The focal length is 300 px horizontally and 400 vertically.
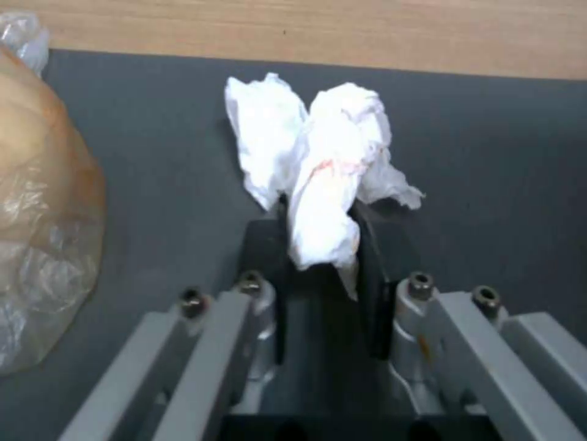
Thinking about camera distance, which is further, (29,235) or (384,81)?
(384,81)

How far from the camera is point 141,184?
12.3 centimetres

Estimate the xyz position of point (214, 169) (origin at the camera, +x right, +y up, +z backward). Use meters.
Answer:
(-0.036, 0.018, -0.133)

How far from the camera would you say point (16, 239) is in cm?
10.2

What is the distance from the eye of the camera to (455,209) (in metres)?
0.139

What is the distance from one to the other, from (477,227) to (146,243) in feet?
0.468

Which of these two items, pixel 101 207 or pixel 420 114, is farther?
pixel 420 114

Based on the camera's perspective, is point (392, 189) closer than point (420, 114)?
Yes

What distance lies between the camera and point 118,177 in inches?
4.90

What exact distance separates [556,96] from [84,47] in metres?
0.300

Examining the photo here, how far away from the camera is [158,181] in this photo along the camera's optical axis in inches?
4.92

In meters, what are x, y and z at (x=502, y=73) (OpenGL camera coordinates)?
(0.147, 0.078, -0.207)

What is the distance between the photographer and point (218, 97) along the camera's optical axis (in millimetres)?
157

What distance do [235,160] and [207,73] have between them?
0.054 metres

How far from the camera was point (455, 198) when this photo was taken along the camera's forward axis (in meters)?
0.142

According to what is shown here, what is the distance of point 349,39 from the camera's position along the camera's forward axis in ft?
0.661

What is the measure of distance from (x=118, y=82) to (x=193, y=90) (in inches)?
1.50

